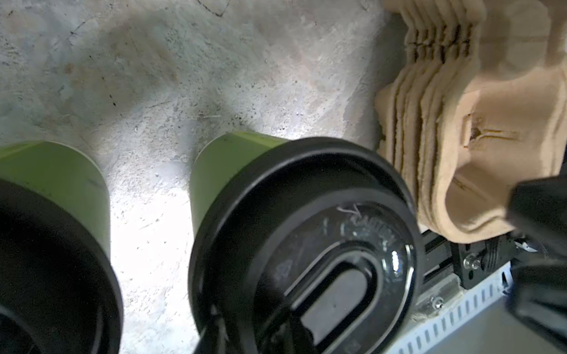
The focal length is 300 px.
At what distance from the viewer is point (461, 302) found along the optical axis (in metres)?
0.348

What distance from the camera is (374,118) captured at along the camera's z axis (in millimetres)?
240

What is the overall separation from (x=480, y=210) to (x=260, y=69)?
157mm

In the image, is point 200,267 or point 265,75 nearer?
point 200,267

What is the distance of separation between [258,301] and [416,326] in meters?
0.293

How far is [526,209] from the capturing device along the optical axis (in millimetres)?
103

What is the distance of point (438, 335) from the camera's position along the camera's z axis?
13.69 inches

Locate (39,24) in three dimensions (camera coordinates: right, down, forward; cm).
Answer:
(-12.4, -7.3, 13.7)

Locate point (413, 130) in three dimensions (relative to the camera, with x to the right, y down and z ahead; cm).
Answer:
(7.0, -2.4, 17.5)

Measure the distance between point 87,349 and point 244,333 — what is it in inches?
1.71

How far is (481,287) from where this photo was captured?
0.355 m

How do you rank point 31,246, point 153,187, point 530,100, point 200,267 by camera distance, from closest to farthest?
point 31,246
point 200,267
point 153,187
point 530,100

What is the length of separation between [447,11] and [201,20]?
0.129 meters

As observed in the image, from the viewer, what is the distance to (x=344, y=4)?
0.204 meters

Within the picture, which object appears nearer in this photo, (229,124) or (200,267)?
(200,267)

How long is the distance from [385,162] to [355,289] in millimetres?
41

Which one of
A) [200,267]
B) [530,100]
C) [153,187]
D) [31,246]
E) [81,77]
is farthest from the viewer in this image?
[530,100]

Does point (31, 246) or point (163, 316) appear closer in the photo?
point (31, 246)

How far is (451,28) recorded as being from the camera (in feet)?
0.534

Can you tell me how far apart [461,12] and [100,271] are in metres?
0.183

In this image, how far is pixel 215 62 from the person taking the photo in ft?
0.588

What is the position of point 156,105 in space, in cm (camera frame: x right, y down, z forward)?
(-7.6, -4.0, 17.2)

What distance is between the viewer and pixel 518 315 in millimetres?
85
